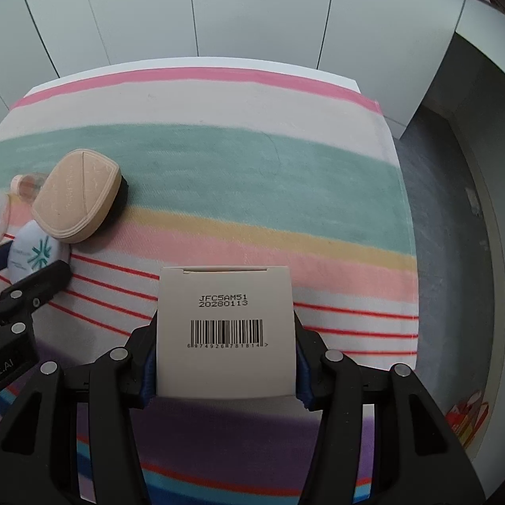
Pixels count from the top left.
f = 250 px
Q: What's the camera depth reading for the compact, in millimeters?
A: The z-distance from the camera to the compact is 131 millimeters.
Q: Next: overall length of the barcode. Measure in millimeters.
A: In real life, the barcode is about 26 millimeters long.
